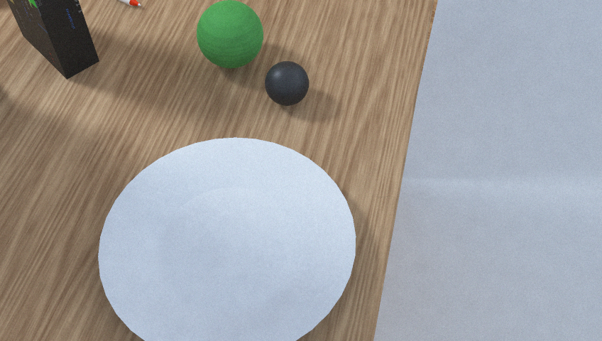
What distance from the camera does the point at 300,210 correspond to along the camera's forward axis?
542 millimetres

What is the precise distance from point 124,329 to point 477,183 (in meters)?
0.974

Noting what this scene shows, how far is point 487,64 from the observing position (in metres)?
1.524

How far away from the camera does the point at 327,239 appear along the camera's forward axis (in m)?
0.520

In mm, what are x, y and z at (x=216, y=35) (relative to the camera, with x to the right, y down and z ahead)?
(-81, -128, 603)

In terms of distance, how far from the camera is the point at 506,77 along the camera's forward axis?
149.7 cm

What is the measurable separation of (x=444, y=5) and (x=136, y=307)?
4.530 ft

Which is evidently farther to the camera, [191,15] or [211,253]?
[191,15]

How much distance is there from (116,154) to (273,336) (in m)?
0.236

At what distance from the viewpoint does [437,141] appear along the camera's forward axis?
54.44 inches

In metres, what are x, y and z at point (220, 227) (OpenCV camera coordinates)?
(-0.068, 0.048, 0.535)

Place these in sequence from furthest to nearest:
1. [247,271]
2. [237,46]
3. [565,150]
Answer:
[565,150] > [237,46] > [247,271]

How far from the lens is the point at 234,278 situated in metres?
0.507

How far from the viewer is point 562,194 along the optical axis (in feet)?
4.268

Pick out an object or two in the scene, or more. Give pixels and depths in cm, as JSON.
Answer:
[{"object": "plate", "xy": [227, 244], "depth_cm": 52.6}]

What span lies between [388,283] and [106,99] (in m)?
0.716

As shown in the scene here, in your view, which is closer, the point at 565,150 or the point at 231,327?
the point at 231,327

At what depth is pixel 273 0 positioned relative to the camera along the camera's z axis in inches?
28.25
